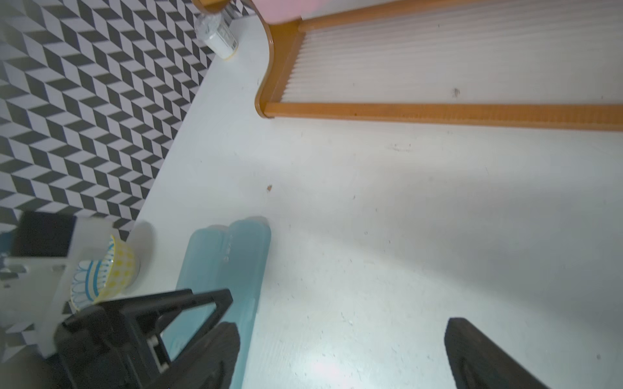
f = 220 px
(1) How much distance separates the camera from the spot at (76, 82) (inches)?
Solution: 16 inches
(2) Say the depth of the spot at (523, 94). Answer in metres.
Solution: 0.22 metres
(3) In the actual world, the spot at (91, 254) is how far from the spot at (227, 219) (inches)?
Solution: 7 inches
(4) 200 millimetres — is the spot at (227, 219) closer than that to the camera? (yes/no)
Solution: no
